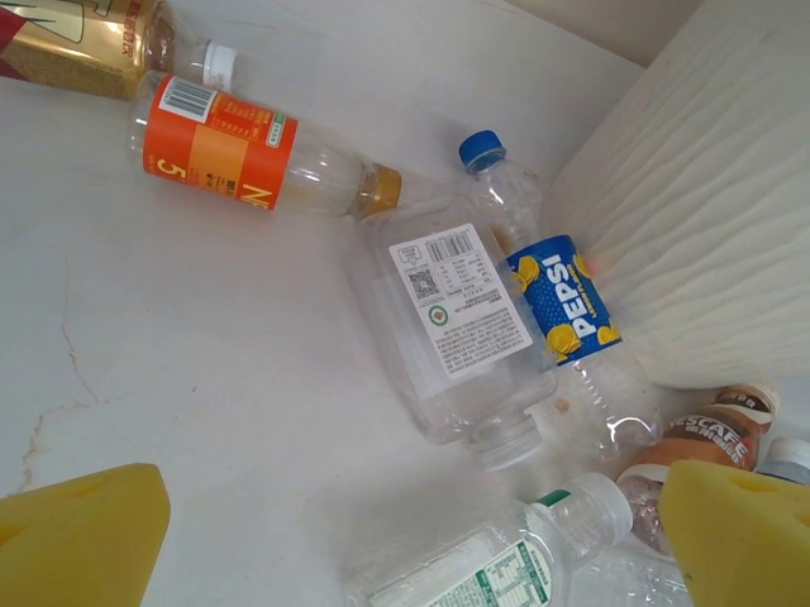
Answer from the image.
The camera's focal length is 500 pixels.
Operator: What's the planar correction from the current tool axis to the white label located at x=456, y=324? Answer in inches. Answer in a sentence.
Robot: Aligning the claw with the white label located at x=456, y=324 in gripper coordinates takes 1.0 inches right and 2.5 inches down.
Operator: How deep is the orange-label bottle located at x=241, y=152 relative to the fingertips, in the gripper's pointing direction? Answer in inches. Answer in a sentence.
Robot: Looking down the gripper's axis, the fingertips are behind the orange-label bottle located at x=241, y=152 by 8.5 inches.
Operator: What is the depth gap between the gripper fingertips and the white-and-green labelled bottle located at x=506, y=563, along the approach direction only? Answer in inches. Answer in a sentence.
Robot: Along where the gripper points, the separation between its tips and the white-and-green labelled bottle located at x=506, y=563 is 3.6 inches.
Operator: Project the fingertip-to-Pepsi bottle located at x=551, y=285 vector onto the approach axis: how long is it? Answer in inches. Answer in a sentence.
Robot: The axial distance from the jaws to the Pepsi bottle located at x=551, y=285 is 8.4 inches.
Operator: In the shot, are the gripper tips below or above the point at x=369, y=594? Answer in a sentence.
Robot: In the shot, the gripper tips are above the point at x=369, y=594.
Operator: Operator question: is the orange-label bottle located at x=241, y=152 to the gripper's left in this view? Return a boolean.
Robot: true
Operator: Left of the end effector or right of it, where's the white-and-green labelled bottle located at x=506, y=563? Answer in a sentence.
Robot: For alignment with the white-and-green labelled bottle located at x=506, y=563, the direction of travel is right.
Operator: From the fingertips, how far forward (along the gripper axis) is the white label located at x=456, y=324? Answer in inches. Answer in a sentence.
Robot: Ignoring sideways offset, the white label located at x=456, y=324 is ahead of the fingertips along the approach axis by 7.2 inches.
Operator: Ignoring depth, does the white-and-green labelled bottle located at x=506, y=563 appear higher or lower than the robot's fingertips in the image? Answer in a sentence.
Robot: In the image, the white-and-green labelled bottle located at x=506, y=563 appears lower than the robot's fingertips.
